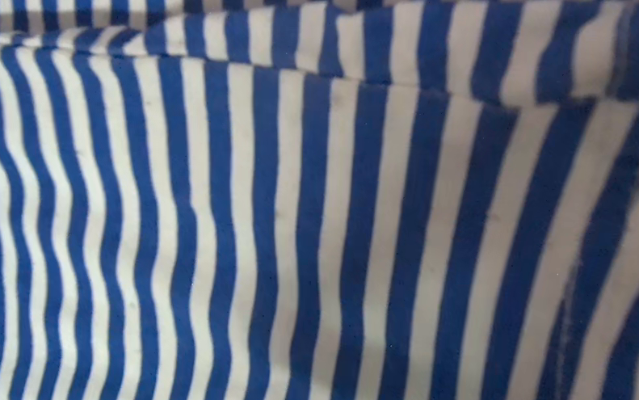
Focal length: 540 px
By my estimate, pixel (32, 70) is 11.5 cm from the camera.
From the viewpoint of this photo, pixel (562, 209) is 8.8 cm away.
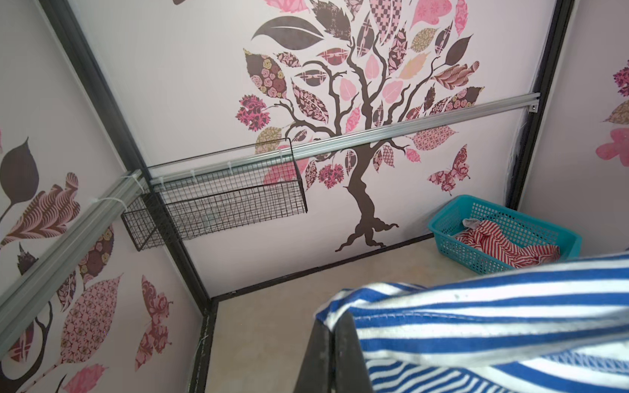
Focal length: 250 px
By my estimate, pixel (230, 107) is 64.0 cm from the camera.
From the viewpoint of this photo, pixel (520, 33) is 70.5 cm away.
